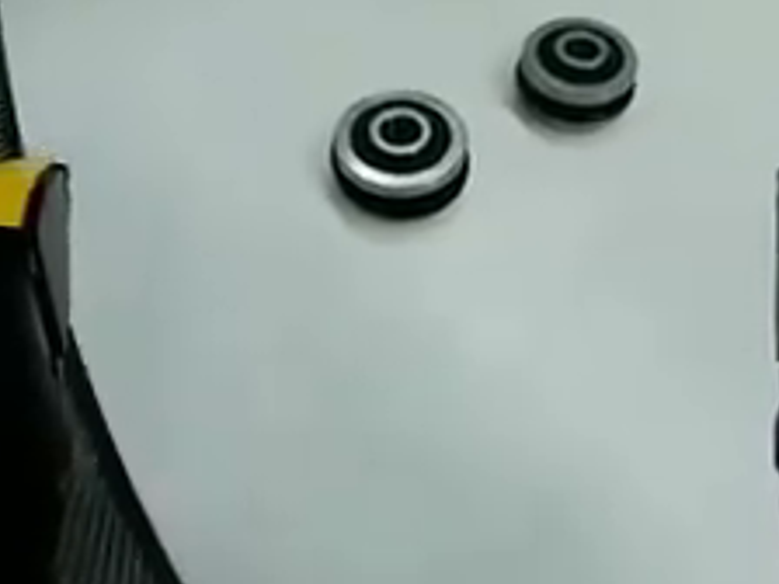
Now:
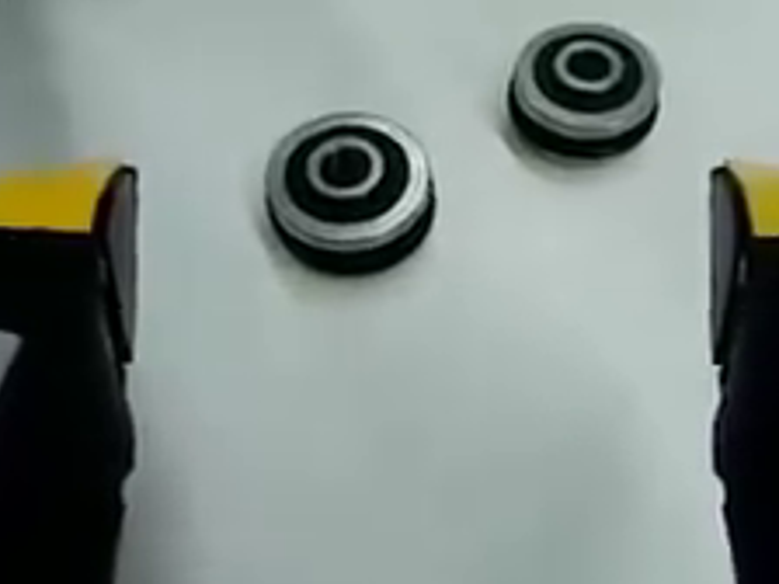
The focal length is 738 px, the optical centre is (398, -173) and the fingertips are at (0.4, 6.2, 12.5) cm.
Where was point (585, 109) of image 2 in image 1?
[581, 82]
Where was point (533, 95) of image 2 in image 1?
[538, 71]
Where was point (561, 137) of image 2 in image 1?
[562, 104]
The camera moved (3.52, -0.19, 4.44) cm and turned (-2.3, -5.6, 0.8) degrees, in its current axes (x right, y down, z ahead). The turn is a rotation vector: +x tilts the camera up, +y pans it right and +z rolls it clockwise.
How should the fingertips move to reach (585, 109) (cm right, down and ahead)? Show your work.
Match in image 1: (581, 82)
Lens distortion: significant, but it mostly cancels in the depth
Corrected for the turn = (581, 82) rotated by (2.3, 5.6, -0.8) degrees = (660, 53)
Parallax in x = 660 - 585 = 75 px
Pixels from centre = 660 - 398 = 262 px
Depth = (focal length * move right - pixels from centre * move ahead) / parallax = (738 * 3.52 - 262 * 4.44) / 75 = (2597.76 - 1163.28) / 75 = 1434.48 / 75 = 19.1 cm
Right of the camera: about 5.3 cm
Down from the camera: about 7.9 cm
Offset = (right, down, depth) - fingertips = (5.3, 7.9, 19.1) - (0.4, 6.2, 12.5) = (4.9, 1.7, 6.6) cm
Is that point where the fingertips would close? no
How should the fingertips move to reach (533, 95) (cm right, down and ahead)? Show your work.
Match in image 1: (538, 71)
Lens distortion: significant, but it mostly cancels in the depth
Corrected for the turn = (538, 71) rotated by (2.3, 5.6, -0.8) degrees = (615, 41)
Parallax in x = 615 - 533 = 82 px
Pixels from centre = 615 - 398 = 217 px
Depth = (focal length * move right - pixels from centre * move ahead) / parallax = (738 * 3.52 - 217 * 4.44) / 82 = (2597.76 - 963.48) / 82 = 1634.28 / 82 = 19.9 cm
Right of the camera: about 3.9 cm
Down from the camera: about 7.7 cm
Offset = (right, down, depth) - fingertips = (3.9, 7.7, 19.9) - (0.4, 6.2, 12.5) = (3.5, 1.5, 7.4) cm
Is that point where the fingertips would close? no
